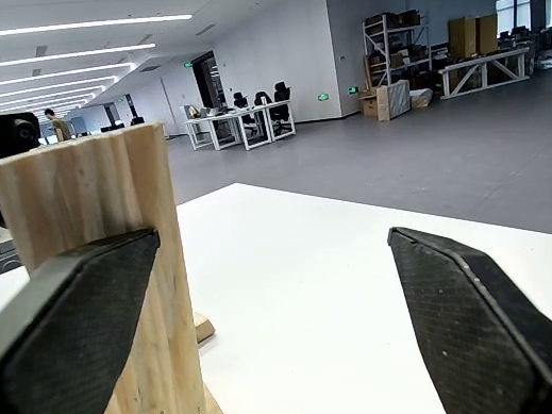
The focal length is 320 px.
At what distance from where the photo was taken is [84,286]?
0.063 metres

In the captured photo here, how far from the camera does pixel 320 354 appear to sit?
30.3 cm

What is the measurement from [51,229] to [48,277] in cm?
3.6

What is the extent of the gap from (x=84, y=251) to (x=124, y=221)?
2.5 centimetres

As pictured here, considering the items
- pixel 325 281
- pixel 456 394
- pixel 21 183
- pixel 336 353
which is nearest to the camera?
pixel 456 394

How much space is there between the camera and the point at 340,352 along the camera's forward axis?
11.83 inches

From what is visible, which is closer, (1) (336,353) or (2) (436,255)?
(2) (436,255)

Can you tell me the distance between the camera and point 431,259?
78 mm

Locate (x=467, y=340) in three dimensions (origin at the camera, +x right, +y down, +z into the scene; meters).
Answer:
(0.038, 0.026, 0.064)

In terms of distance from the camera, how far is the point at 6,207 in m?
0.088

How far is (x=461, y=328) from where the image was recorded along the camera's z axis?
0.066 meters

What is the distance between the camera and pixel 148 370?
10.8cm

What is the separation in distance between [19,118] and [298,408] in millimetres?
335

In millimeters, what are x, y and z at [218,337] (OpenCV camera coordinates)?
(-65, 148, 357)

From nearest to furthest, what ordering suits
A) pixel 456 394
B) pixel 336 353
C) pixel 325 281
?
pixel 456 394, pixel 336 353, pixel 325 281

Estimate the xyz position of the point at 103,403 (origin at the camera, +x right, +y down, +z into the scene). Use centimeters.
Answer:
(-3.8, 4.3, 6.8)

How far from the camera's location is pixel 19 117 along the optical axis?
271 millimetres

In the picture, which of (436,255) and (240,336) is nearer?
(436,255)

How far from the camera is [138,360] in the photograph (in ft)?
0.346

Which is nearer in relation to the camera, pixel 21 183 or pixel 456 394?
pixel 456 394

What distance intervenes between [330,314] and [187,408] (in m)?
0.251

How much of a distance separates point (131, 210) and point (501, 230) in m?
0.472

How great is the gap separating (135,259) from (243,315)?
32.2 centimetres
